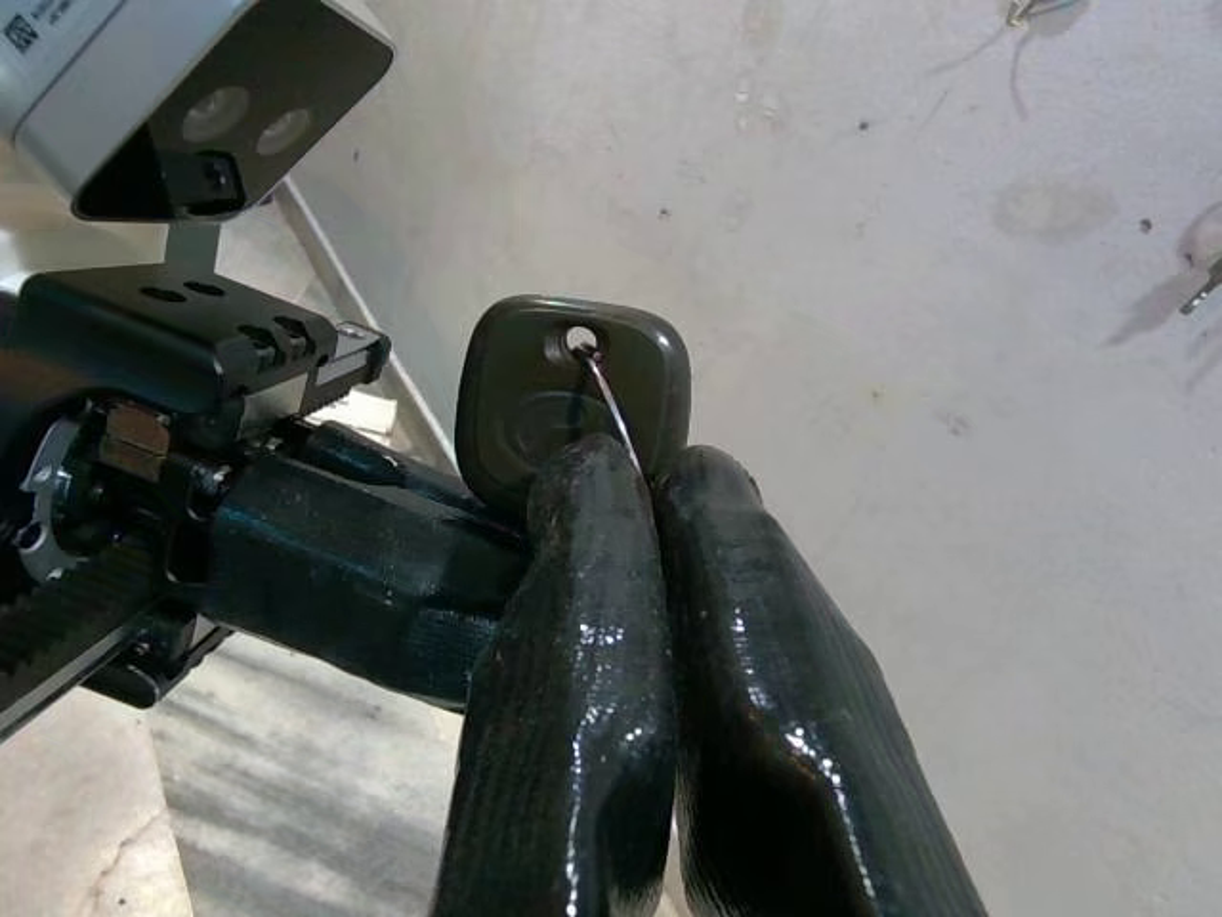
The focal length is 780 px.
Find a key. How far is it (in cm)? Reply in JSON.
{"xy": [562, 371], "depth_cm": 11.7}
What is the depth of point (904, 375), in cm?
69.1
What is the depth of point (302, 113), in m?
0.12
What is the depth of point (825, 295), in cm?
75.0
